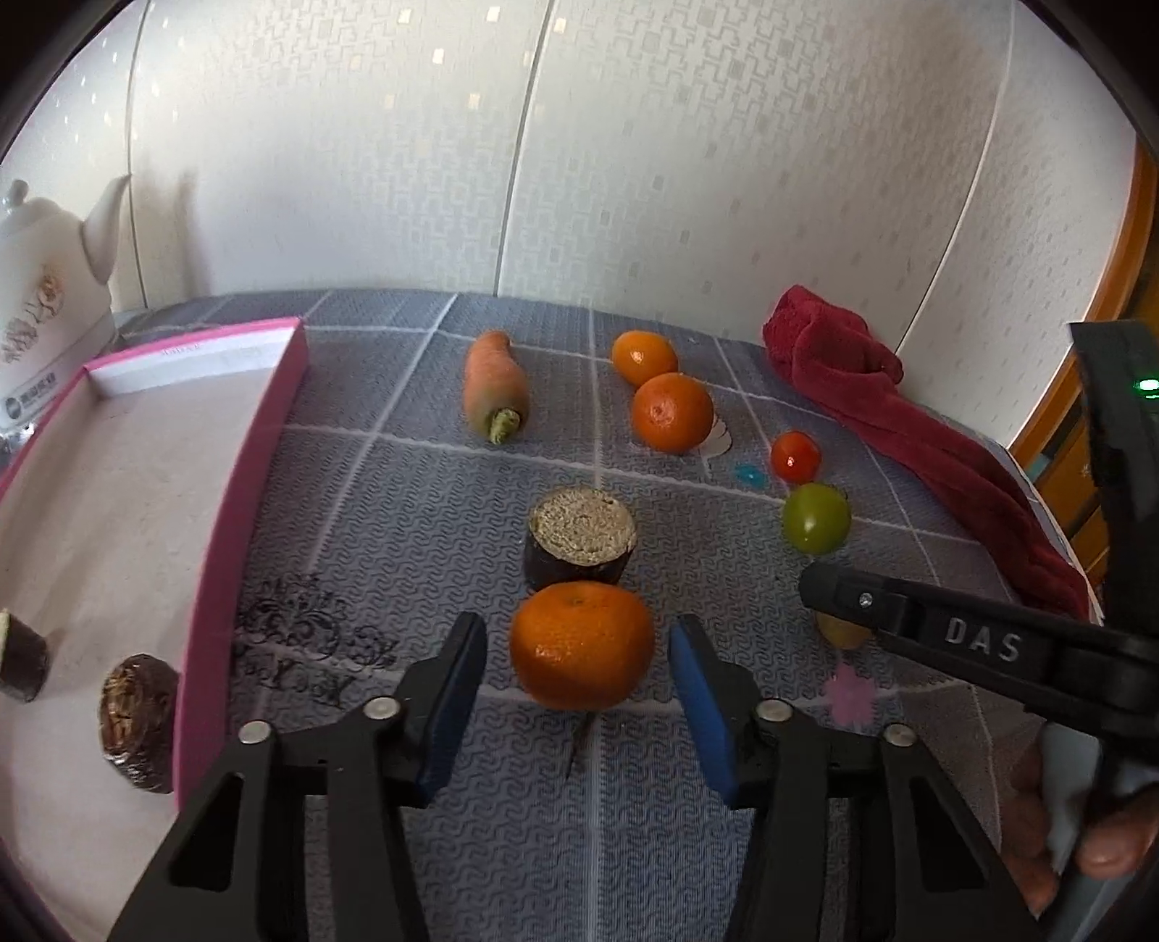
Of the two sideways gaps around the red cloth located at <823, 348>, is the gap to the left border the larger one?
yes
If the camera pans steadily, which direction, right or left, keeps the red cloth located at <823, 348> in view the longest?
right
